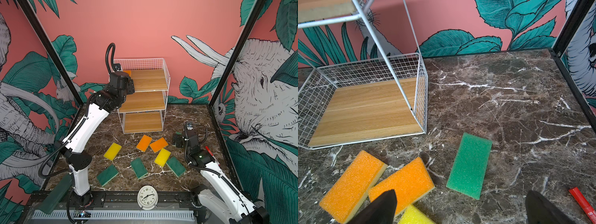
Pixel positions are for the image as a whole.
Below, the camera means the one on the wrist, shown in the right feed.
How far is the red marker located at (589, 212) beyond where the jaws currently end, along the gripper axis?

About 7.9 centimeters.

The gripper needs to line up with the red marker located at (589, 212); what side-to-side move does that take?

22.8 centimeters right.

